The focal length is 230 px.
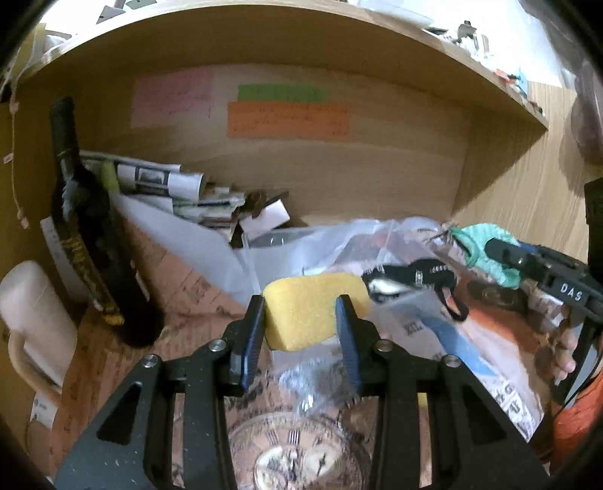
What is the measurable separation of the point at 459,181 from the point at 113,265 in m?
0.666

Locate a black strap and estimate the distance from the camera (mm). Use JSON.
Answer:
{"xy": [418, 279], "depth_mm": 226}

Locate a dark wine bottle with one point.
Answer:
(94, 241)

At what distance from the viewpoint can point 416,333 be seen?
26.2 centimetres

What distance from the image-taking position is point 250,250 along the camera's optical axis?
32.8cm

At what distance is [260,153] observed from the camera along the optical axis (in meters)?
0.358

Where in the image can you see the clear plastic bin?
[302, 249]

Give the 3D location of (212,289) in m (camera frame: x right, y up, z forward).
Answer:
(-0.100, -0.051, 0.244)

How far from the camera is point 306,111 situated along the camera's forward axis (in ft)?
1.101

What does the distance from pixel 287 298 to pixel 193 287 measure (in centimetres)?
17.6

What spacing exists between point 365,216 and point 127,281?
427 millimetres

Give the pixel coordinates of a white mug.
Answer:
(34, 324)

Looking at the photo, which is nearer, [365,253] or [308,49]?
[308,49]

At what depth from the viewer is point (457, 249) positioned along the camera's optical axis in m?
0.473

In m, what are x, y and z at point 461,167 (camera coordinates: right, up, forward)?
(0.383, 0.183, 0.439)

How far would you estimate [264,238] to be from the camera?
12.94 inches

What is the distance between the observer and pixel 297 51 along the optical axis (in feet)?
0.724

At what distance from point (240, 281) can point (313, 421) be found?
0.201m

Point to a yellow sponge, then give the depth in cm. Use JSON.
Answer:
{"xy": [309, 309], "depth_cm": 11.0}

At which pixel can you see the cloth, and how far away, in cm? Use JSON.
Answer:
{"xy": [475, 237], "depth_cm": 16.3}

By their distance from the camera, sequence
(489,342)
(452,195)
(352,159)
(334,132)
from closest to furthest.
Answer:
(489,342) → (334,132) → (352,159) → (452,195)

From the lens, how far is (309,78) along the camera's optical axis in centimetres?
30.5

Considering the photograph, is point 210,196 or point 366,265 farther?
point 366,265
